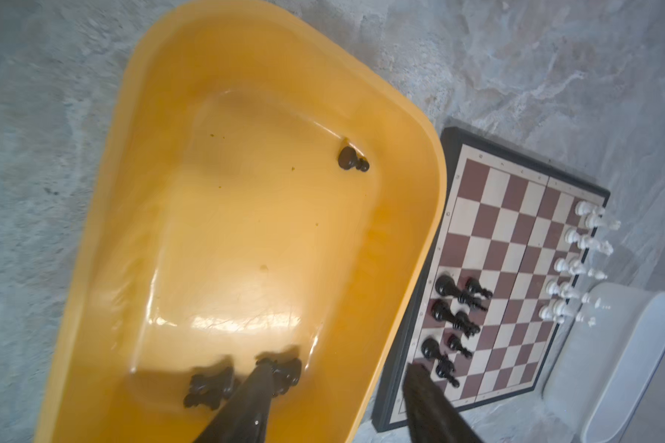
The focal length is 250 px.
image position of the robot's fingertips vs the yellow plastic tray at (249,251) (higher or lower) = lower
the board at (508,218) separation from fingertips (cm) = 25.4
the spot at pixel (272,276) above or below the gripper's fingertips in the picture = above
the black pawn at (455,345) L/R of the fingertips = right
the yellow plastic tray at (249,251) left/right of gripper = left
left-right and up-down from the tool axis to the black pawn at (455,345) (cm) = 12.9 right and 13.2 down
